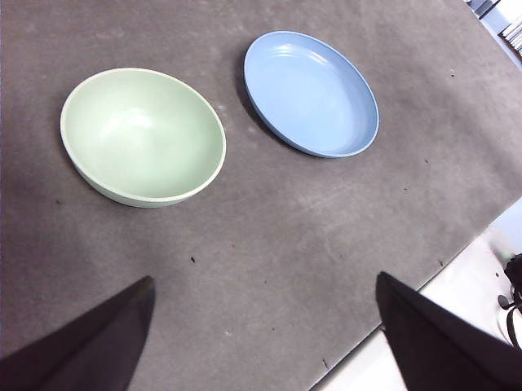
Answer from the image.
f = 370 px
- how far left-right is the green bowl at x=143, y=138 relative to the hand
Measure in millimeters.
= 122 left
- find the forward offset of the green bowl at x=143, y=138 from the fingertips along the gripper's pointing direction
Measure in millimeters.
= 256
